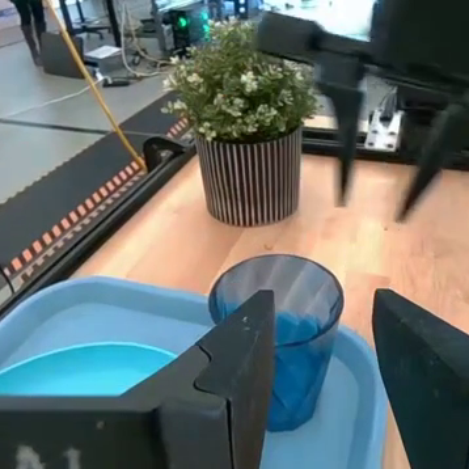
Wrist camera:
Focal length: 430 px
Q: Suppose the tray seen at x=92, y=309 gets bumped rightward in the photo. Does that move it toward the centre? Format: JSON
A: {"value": "yes"}
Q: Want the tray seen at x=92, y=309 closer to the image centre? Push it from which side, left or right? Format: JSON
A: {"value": "left"}
